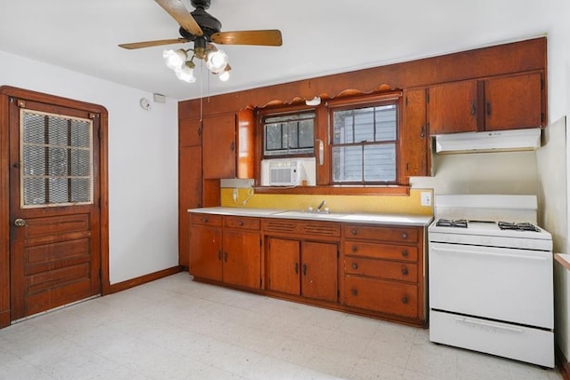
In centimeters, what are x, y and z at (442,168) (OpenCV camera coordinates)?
(155, -22, 298)

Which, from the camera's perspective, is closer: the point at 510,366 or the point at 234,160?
the point at 510,366

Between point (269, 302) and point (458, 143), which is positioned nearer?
point (458, 143)

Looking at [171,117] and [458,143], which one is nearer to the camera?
[458,143]

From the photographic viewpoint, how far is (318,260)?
9.98ft

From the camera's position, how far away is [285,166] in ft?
12.4

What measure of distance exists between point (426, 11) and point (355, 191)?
6.08ft

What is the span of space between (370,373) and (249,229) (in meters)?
1.87

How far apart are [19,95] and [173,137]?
1.75 meters

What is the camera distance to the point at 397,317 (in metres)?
2.68

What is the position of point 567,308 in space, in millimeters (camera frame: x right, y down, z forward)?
(1839, 771, 1954)

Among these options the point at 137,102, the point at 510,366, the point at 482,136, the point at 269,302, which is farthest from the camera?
the point at 137,102

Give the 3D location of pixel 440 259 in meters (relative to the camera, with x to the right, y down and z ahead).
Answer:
(1.19, 0.53, 2.31)

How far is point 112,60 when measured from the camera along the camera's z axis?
292 cm

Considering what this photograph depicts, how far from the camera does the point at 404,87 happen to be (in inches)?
113

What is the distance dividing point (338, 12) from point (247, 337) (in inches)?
101

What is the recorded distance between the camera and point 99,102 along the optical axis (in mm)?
3444

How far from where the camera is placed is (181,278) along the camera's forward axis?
406cm

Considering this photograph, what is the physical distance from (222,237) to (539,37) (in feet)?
11.4

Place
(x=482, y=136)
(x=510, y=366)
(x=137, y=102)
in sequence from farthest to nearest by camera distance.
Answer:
(x=137, y=102) > (x=482, y=136) > (x=510, y=366)

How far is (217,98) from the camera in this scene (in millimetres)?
3995

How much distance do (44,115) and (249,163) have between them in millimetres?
2174

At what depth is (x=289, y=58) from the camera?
286cm
